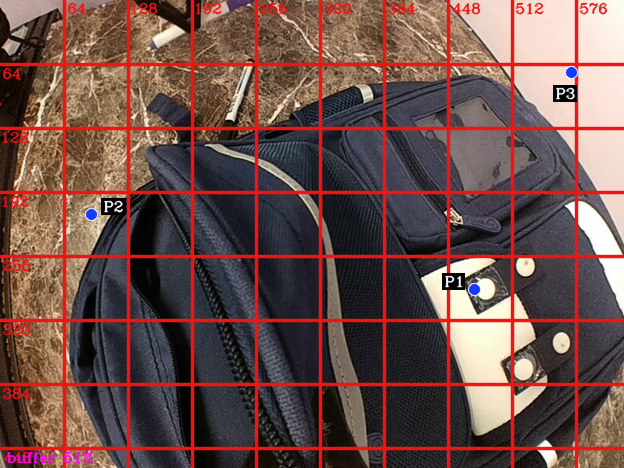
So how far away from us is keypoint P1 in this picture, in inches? 7.5 in, roughly.
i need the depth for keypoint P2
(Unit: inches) Close to 11.6 in.
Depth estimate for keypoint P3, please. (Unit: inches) Roughly 12.7 in from the viewpoint.
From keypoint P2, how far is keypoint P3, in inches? About 24.7 in apart.
